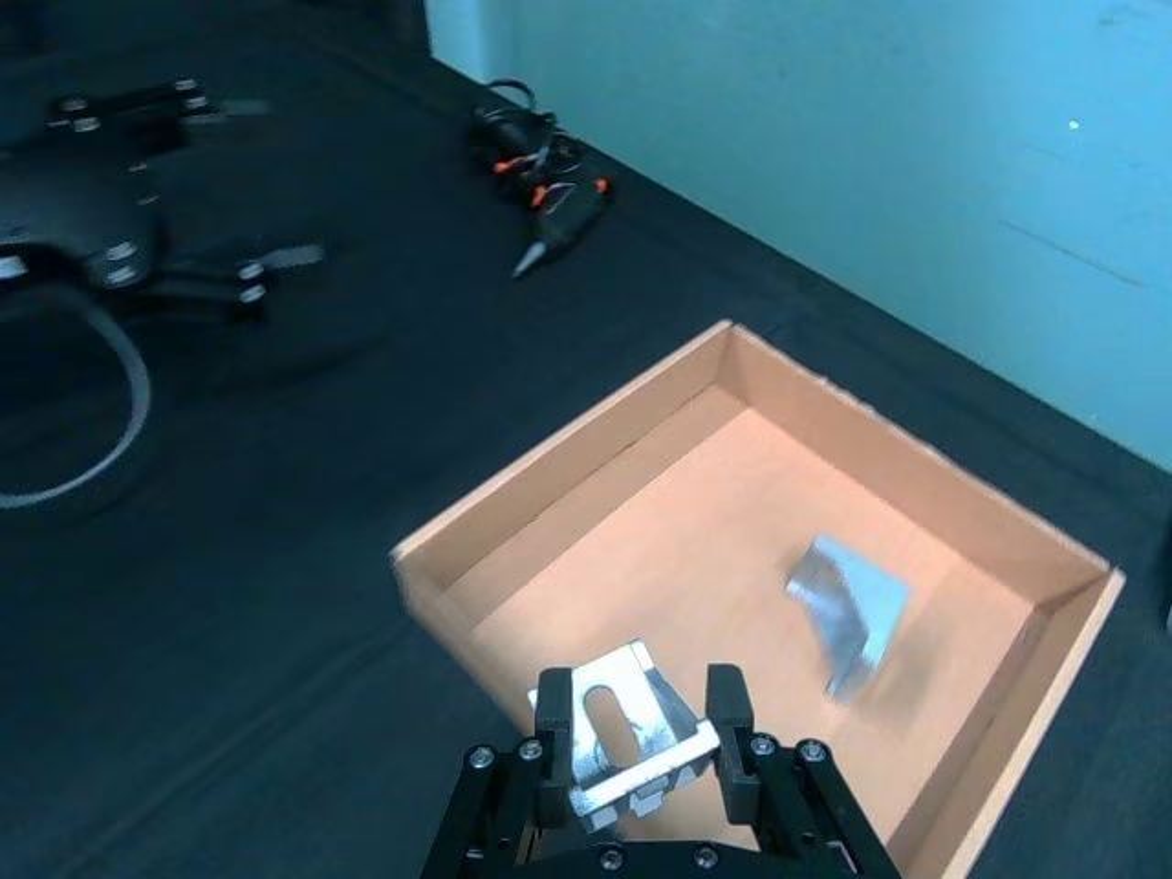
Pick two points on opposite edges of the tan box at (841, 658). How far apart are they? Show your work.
Physical size: about 20.2 cm
Opposite edges: (522, 458), (1021, 772)
Apparent size = sqrt((1021 - 522)^2 + (772 - 458)^2) = 590 px
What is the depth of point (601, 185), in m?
0.481
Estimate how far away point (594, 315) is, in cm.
41.6
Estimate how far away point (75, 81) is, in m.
0.537
